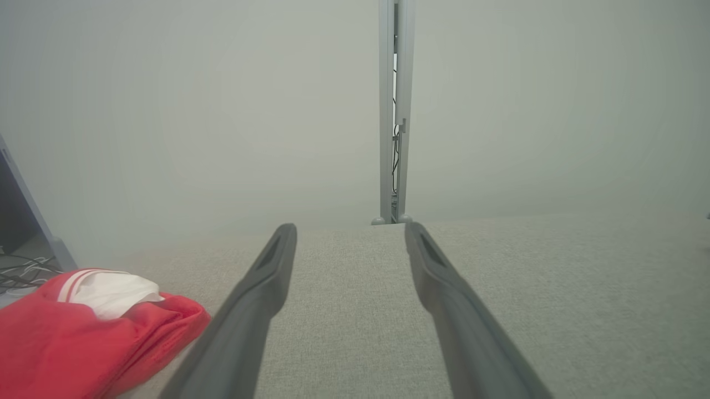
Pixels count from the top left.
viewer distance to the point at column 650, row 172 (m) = 0.730
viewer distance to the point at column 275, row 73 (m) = 0.604
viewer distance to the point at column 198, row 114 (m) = 0.636
